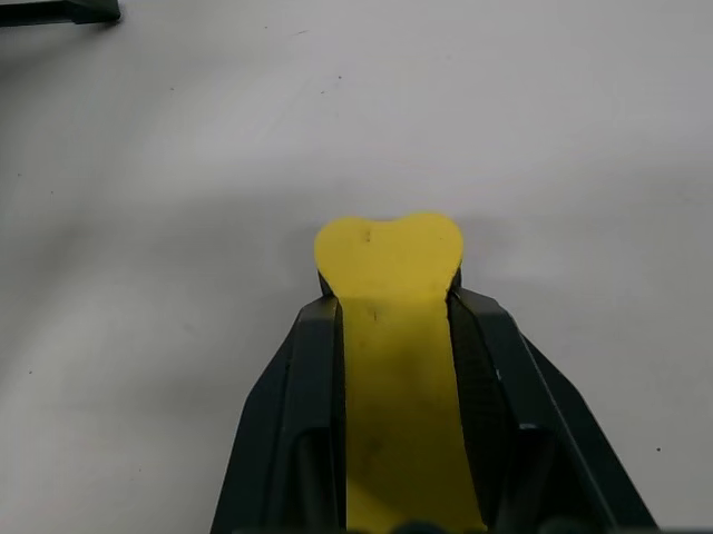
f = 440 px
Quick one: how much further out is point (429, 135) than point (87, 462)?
about 4.7 cm
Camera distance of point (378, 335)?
about 9.0 cm
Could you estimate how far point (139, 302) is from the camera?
about 11.9 cm
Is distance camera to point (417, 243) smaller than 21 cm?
yes
